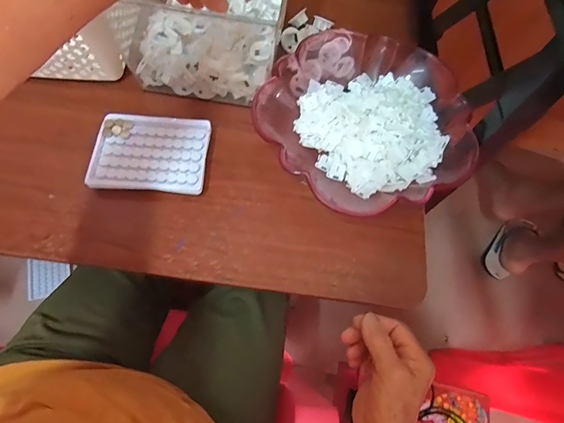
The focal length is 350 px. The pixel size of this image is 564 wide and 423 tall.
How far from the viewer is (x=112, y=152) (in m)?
0.414

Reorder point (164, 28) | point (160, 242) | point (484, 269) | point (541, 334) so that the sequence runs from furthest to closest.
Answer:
point (484, 269), point (541, 334), point (164, 28), point (160, 242)

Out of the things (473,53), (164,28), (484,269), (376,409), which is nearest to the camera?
(376,409)

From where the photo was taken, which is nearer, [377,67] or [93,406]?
[93,406]

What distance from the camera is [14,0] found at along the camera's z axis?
0.202m

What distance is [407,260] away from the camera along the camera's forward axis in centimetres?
39.7

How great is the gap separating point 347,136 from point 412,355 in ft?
0.820

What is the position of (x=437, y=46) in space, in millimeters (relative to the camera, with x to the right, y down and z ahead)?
(253, -269, 568)

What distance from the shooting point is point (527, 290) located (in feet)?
2.791

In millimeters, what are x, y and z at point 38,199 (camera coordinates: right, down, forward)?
(-281, -14, 403)

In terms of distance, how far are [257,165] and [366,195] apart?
0.466 ft

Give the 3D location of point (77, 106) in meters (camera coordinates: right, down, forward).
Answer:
(-0.264, -0.135, 0.450)

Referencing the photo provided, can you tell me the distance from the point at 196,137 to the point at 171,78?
9.2 centimetres

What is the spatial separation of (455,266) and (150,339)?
2.780 ft

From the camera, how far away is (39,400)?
1.042ft

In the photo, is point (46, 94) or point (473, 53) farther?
point (473, 53)

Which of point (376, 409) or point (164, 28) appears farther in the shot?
point (164, 28)

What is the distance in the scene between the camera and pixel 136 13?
50.1 centimetres

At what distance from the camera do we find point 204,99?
0.474m

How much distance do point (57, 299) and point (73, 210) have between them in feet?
0.594

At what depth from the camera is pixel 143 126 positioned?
0.431 meters

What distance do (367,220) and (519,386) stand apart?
46.2 cm

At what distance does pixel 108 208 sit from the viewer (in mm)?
404
